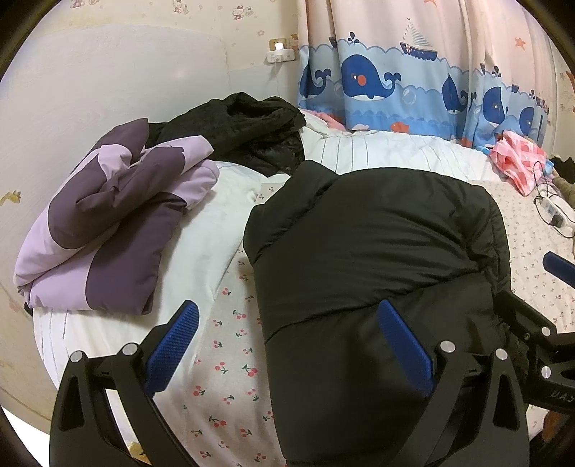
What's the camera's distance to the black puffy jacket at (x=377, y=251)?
The range from the camera to the black puffy jacket at (x=377, y=251) is 165 mm.
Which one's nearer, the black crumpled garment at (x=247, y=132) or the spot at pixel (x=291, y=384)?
Weighing the black crumpled garment at (x=247, y=132) against the spot at pixel (x=291, y=384) for camera distance, the nearer is the spot at pixel (x=291, y=384).
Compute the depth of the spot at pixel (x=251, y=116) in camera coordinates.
In this image, the depth of the spot at pixel (x=251, y=116) is roughly 598 mm.
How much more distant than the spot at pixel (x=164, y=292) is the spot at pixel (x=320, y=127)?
From the camera, the spot at pixel (x=320, y=127) is more distant than the spot at pixel (x=164, y=292) by 579 mm.
